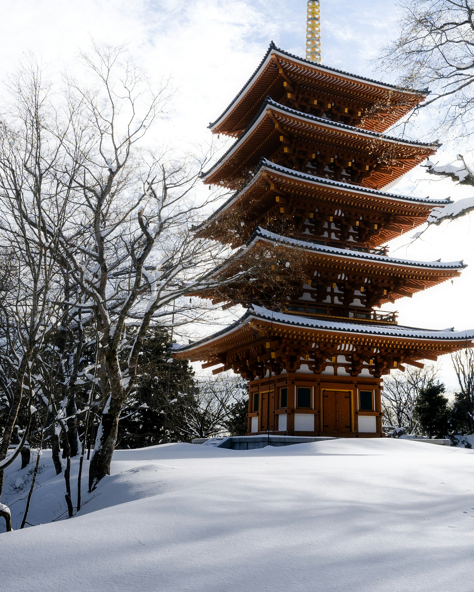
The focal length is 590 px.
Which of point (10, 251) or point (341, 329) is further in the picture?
point (341, 329)

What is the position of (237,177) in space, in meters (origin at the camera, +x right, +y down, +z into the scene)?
(0.02, -4.56, 22.43)

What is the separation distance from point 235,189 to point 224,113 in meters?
3.34

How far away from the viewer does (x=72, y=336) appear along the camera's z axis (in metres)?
16.0

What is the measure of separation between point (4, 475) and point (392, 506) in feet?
23.3

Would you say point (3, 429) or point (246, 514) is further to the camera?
point (3, 429)

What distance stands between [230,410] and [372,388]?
15.1 metres

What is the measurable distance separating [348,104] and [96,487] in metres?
15.7

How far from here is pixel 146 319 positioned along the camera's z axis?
37.6 feet

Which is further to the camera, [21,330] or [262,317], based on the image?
[262,317]

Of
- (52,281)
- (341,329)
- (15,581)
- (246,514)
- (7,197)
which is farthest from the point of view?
(341,329)

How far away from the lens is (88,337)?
1671 cm

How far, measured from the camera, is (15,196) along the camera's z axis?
29.2 ft

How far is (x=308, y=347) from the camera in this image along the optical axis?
17.6 meters

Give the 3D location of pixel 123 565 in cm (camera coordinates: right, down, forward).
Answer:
(-83, 200, 487)

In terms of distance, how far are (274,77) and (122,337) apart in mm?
12238

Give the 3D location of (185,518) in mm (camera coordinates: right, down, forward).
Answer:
(-465, 2117, 6102)

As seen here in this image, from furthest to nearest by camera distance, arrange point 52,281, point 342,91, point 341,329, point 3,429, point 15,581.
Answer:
1. point 342,91
2. point 341,329
3. point 3,429
4. point 52,281
5. point 15,581

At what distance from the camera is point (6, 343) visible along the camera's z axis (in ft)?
44.4

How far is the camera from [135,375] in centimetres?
1345

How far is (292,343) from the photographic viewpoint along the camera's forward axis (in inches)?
685

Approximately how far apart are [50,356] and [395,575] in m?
11.6

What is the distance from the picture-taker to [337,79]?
19803mm
